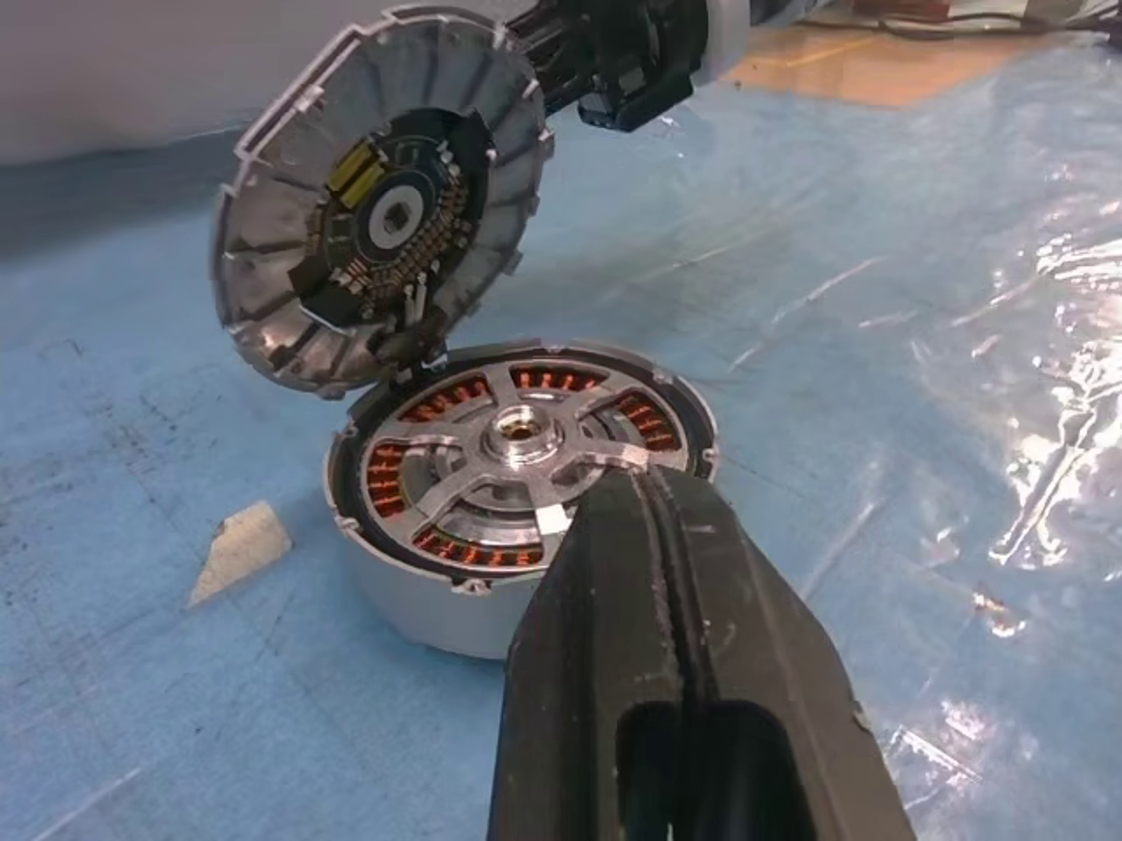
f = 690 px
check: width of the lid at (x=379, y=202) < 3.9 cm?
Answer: No.
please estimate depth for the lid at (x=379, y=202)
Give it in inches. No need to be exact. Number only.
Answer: 6
